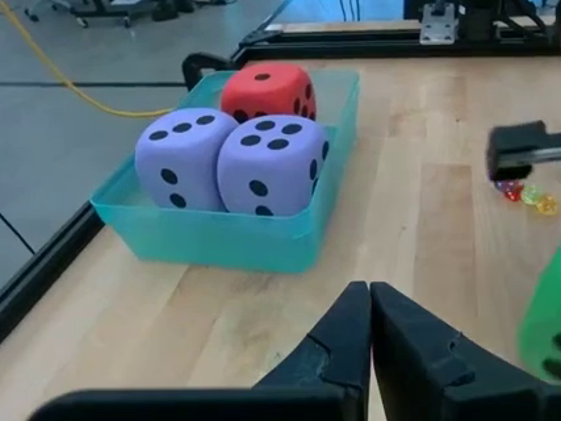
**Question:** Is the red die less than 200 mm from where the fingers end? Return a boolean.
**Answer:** false

